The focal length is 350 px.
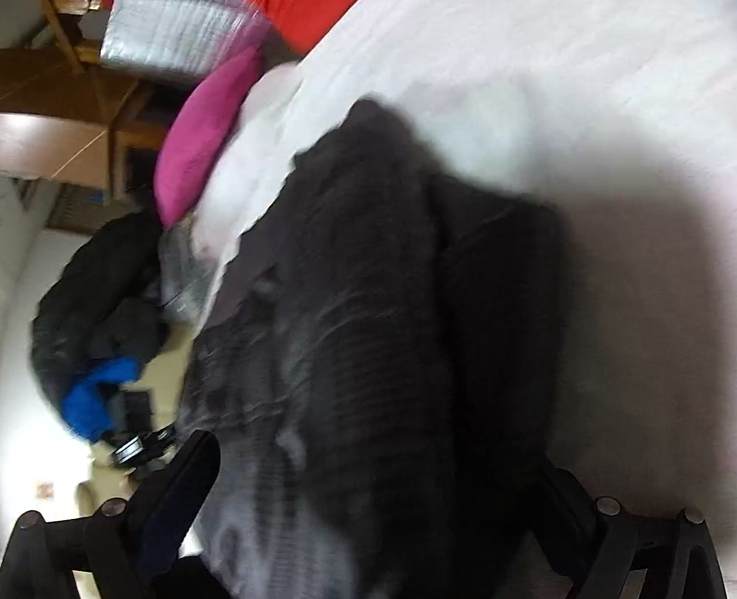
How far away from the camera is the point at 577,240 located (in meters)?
0.104

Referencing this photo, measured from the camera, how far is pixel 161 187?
72.7cm

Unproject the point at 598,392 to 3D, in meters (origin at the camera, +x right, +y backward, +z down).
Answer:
(0.071, -0.088, 0.027)

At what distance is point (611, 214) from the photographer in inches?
3.66

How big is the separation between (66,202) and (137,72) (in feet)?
13.121

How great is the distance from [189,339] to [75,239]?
12.714 ft

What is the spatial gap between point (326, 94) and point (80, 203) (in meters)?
4.796

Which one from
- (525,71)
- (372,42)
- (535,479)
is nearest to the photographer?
(535,479)

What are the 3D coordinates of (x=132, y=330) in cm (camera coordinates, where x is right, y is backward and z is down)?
(-63.0, -78.5, 7.1)

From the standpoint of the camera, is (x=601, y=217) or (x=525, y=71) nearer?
(x=601, y=217)

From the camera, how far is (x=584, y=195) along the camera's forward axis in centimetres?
10.3

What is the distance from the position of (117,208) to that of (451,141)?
486.2cm

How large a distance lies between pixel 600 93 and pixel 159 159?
0.914m

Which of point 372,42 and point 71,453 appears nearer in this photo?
point 372,42

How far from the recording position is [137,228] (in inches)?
33.37

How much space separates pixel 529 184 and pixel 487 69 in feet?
0.271

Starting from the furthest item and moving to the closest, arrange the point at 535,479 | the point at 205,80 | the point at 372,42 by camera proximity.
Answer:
the point at 205,80
the point at 372,42
the point at 535,479

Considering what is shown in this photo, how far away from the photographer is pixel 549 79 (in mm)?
119

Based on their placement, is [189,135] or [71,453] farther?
[71,453]

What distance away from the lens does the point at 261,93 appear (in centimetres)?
59.5

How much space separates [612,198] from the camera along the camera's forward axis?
9.3cm

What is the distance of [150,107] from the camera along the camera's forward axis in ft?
2.794

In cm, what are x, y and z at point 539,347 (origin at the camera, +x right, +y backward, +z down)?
(5.3, -9.8, 1.4)
